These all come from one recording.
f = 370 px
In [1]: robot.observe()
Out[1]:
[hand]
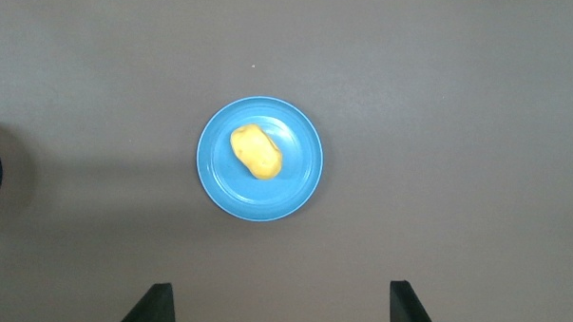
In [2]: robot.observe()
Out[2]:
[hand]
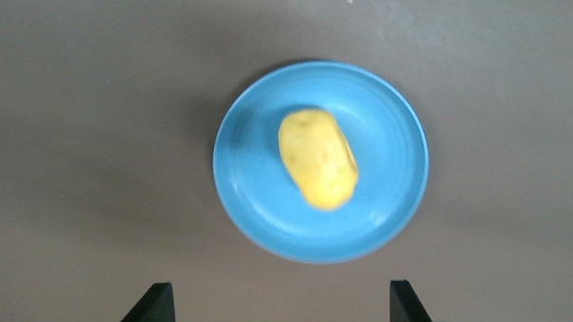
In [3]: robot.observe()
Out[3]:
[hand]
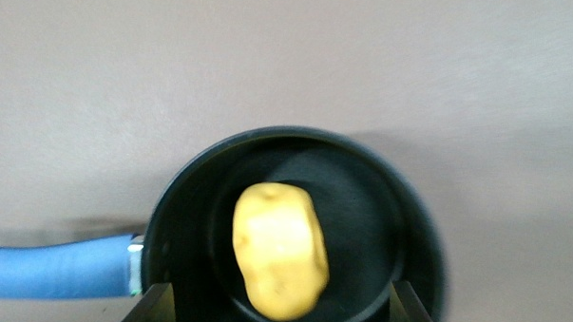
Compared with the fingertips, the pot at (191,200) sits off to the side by 6.3 cm to the left.
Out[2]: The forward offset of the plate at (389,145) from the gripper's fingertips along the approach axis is 18.2 cm.
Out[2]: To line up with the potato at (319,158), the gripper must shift right.
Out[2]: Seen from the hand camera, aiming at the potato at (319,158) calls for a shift up.
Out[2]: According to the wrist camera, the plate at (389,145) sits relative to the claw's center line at 4.8 cm up.
